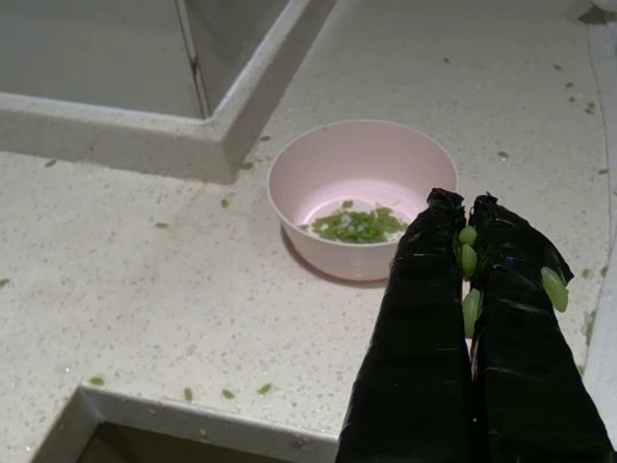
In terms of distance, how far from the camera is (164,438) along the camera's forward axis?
40.6 centimetres

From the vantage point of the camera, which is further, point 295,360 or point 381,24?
point 381,24

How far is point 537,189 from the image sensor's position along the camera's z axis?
44.5 centimetres

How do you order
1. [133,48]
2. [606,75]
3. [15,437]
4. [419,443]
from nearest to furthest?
[419,443]
[15,437]
[133,48]
[606,75]

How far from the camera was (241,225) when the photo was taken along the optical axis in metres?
0.439

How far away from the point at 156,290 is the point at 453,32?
37.9cm

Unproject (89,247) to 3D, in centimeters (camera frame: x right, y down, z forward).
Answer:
(-13.9, 1.1, 43.5)

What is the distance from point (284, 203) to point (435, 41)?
27.2 centimetres

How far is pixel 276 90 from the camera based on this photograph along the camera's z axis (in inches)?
20.76

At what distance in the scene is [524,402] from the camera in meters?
0.084

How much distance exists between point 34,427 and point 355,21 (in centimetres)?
45.4

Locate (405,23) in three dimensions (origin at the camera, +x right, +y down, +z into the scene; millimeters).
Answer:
(95, -199, 620)

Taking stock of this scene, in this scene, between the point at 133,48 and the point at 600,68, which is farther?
the point at 600,68

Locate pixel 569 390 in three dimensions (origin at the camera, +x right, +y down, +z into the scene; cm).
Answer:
(3.7, 2.2, 8.5)

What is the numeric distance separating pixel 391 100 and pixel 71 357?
31.2cm

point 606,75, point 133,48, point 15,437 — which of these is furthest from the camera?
point 606,75

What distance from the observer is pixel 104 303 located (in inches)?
15.77

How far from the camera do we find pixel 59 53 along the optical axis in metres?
0.450

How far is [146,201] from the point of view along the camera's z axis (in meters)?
0.462

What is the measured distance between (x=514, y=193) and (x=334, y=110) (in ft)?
0.545

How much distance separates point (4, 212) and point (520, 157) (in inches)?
14.39

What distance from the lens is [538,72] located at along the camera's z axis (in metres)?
0.549

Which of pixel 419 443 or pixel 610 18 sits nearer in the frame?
pixel 419 443
